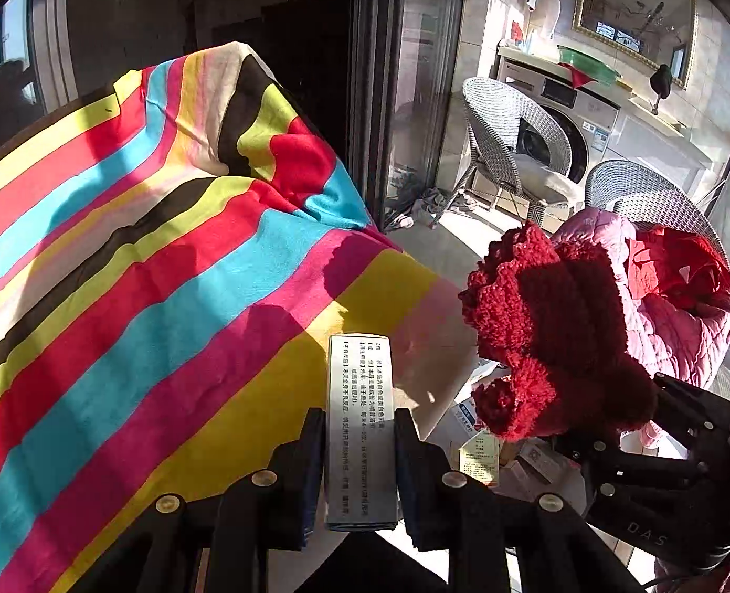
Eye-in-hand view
What's the distance between pixel <158, 458> and pixel <413, 377> (centimetres)?
Answer: 15.8
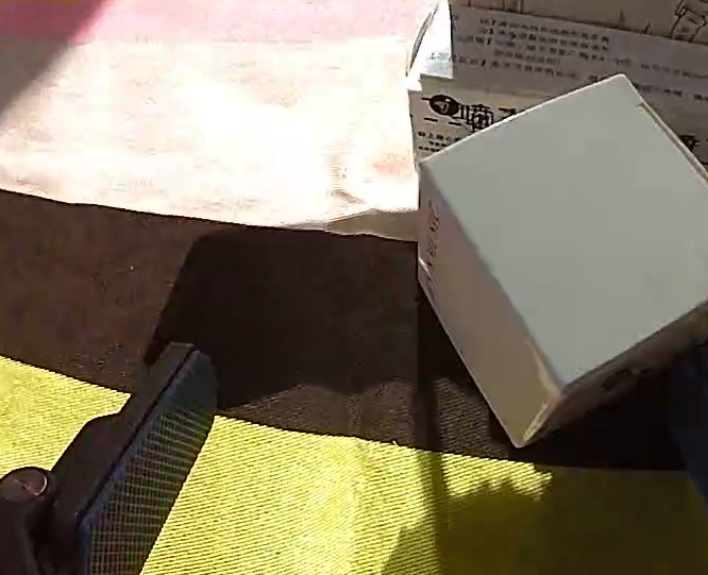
What's the distance between pixel <281, 269> and pixel <513, 491> (centimetres)?
Answer: 6.6
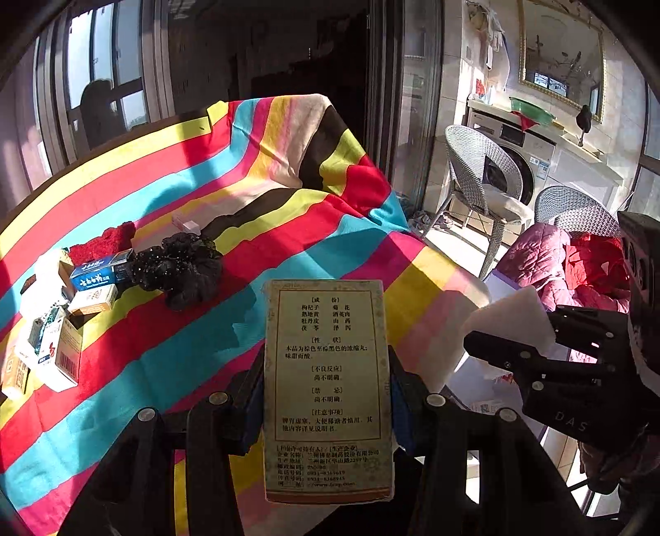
What's the distance between pixel <523, 165> and pixel <373, 141> (centimetres)?
Answer: 99.1
